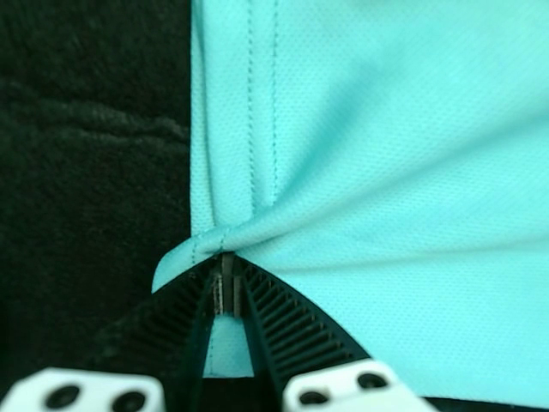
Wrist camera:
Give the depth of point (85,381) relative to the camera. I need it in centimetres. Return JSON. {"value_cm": 7.1}
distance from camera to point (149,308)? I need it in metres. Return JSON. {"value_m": 0.097}
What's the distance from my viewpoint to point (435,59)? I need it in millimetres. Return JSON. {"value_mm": 130}
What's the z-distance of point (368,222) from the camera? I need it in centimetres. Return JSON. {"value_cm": 13.7}
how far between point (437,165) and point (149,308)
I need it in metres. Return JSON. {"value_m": 0.104}
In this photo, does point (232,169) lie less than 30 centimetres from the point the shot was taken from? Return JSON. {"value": true}
